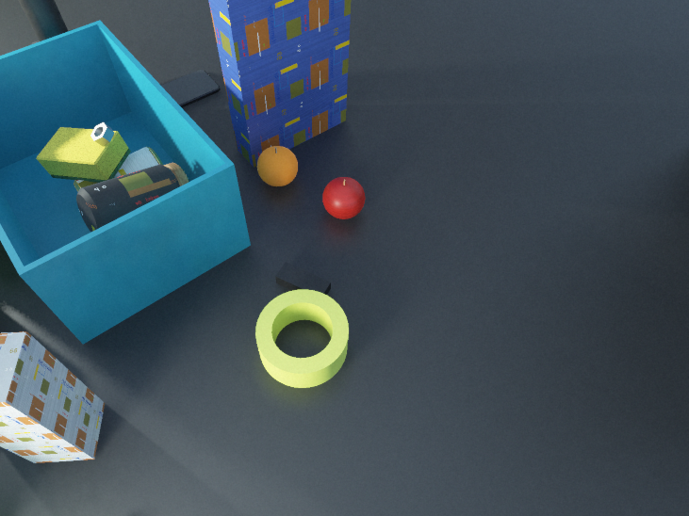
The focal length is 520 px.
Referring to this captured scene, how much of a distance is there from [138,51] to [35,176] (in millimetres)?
351

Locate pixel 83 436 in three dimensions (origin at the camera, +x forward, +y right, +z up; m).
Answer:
(0.568, -0.288, -0.197)

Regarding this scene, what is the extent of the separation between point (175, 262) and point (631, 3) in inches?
45.37

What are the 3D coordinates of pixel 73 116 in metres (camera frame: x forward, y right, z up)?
(0.855, -0.450, 0.235)

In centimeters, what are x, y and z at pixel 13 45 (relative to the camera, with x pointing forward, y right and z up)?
(102.1, -65.5, 42.1)

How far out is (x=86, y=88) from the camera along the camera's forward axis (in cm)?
83.7

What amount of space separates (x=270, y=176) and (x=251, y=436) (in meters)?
0.384

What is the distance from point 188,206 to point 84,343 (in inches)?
9.23

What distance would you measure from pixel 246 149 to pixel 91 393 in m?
0.434

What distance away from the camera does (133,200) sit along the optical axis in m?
0.655

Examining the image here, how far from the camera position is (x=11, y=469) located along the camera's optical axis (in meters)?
0.585

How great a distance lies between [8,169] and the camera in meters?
0.834

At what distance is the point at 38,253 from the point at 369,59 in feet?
2.256

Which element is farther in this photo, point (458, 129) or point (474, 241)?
point (458, 129)

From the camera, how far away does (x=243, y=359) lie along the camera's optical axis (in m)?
0.669

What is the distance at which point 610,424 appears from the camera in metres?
0.638

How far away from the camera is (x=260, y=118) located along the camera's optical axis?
2.592ft

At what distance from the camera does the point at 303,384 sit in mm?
641

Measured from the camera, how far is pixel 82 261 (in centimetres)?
57.5
